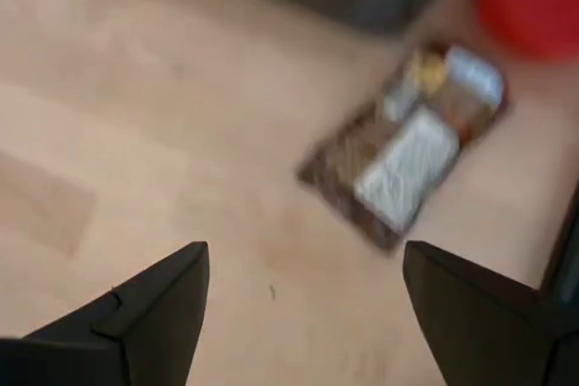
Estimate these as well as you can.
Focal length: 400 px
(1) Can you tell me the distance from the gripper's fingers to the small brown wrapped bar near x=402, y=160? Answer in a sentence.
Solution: Measured at the fingertips, my distance to the small brown wrapped bar near x=402, y=160 is 15.3 centimeters.
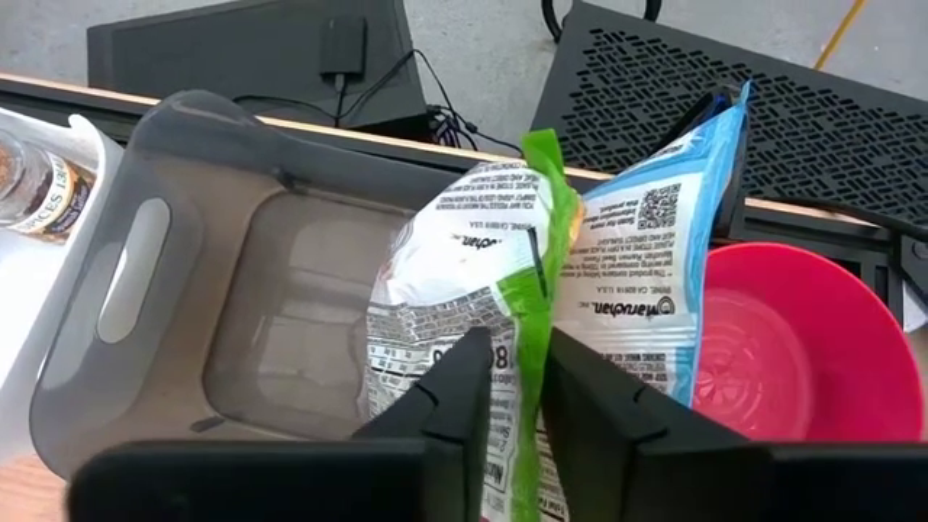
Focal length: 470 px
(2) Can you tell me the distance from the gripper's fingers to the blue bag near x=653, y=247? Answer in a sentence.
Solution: Measured at the fingertips, my distance to the blue bag near x=653, y=247 is 4.4 centimeters.
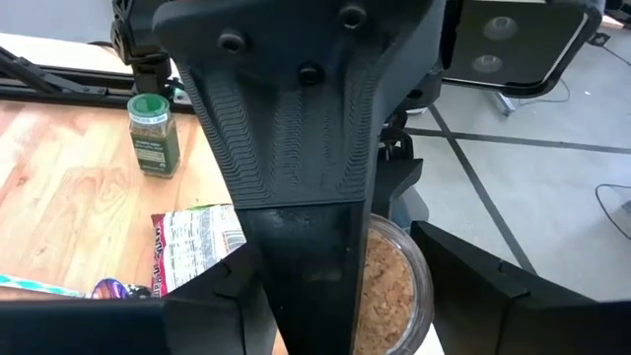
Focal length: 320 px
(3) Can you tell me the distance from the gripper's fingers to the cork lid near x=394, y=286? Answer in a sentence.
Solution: Measured at the fingertips, my distance to the cork lid near x=394, y=286 is 3.1 centimeters.
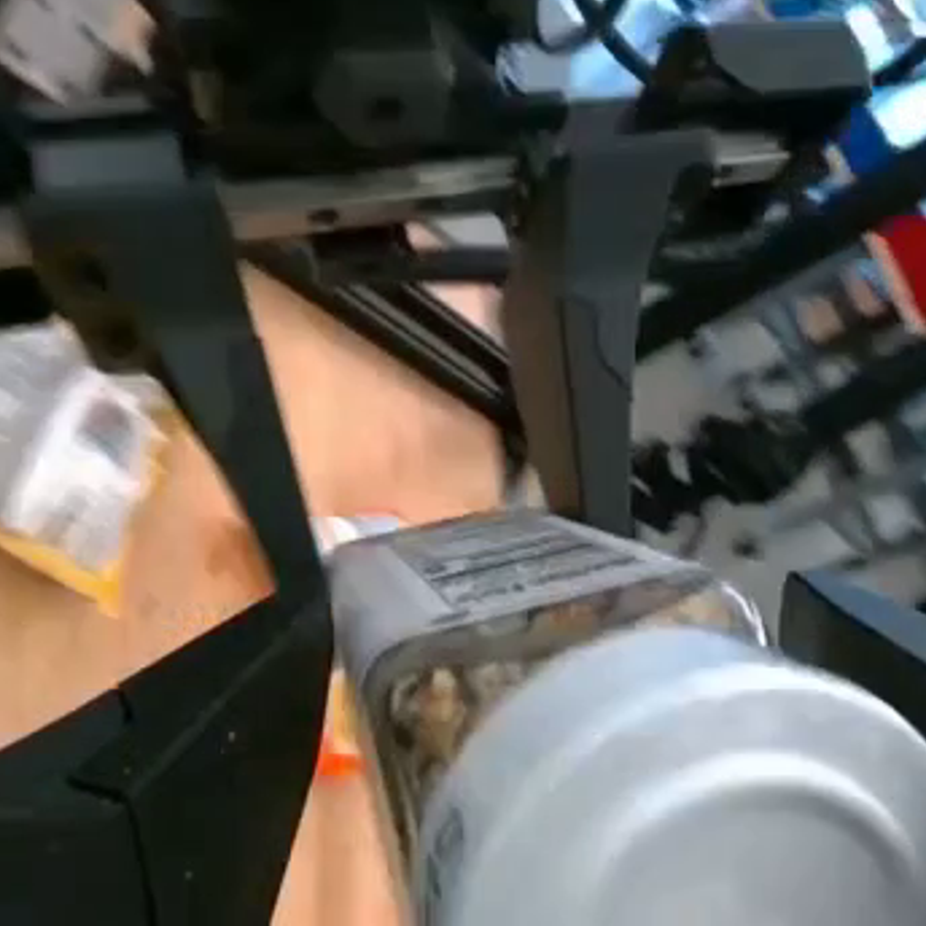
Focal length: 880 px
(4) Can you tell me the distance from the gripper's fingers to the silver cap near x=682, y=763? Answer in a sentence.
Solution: Measured at the fingertips, my distance to the silver cap near x=682, y=763 is 5.2 centimeters.
